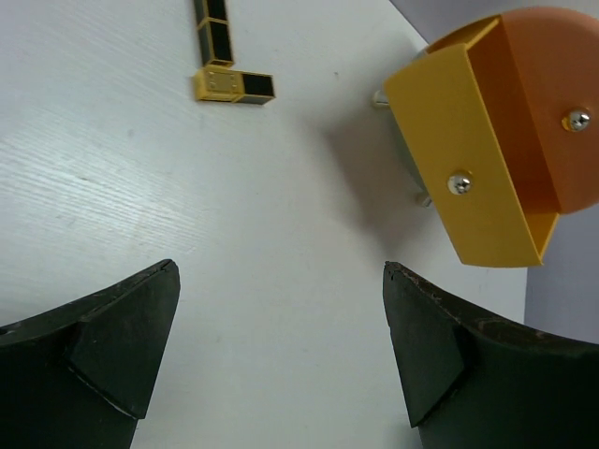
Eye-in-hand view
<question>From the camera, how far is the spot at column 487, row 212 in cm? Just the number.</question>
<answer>34.7</answer>
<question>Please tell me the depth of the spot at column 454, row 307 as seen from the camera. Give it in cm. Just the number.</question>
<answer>9.4</answer>
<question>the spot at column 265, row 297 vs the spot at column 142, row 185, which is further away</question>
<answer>spot at column 265, row 297</answer>
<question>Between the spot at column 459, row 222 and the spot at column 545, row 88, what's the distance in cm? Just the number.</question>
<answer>14.3</answer>
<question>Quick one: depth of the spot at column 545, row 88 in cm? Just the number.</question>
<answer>33.3</answer>
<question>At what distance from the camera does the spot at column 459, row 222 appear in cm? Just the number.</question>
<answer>37.2</answer>
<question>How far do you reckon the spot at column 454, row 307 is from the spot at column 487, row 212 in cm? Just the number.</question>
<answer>29.3</answer>
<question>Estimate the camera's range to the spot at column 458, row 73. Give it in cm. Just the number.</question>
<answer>29.1</answer>
